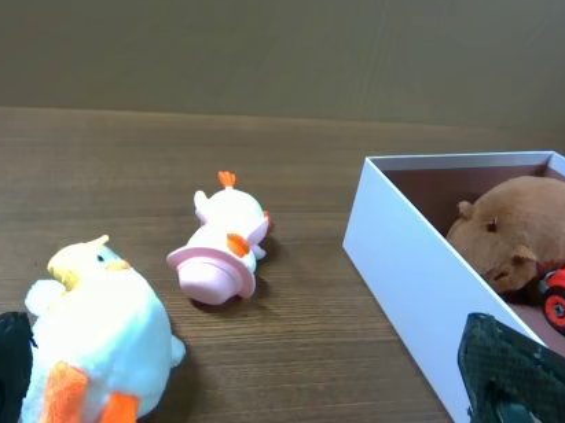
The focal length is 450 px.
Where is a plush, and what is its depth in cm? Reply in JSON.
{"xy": [527, 230], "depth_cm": 31.9}
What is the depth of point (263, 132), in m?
0.59
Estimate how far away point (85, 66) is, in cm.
57.6
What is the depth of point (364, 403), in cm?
26.9
